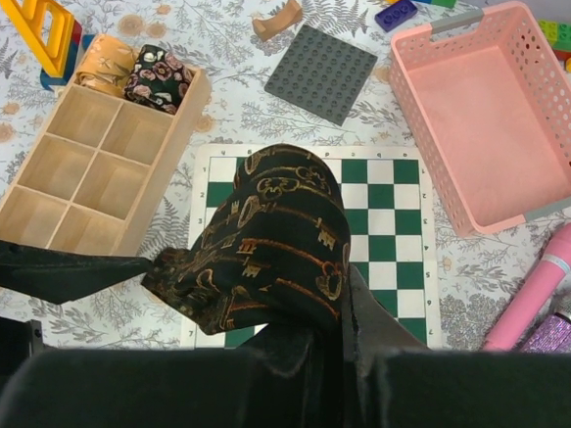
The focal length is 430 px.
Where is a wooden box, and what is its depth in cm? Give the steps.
Pixel: (81, 199)
Endpoints: (43, 128), (167, 186)
Size in the image = sqrt((167 - 43)**2 + (186 - 128)**2) = 137 px
Actual size ~ 16.8 cm
Distance = focal length * actual size / size in the image = 430 * 16.8 / 137 = 52.7 cm
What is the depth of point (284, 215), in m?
0.106
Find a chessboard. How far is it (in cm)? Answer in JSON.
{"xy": [381, 174], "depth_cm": 60.5}
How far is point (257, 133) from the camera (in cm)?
61.2
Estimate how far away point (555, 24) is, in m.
0.628
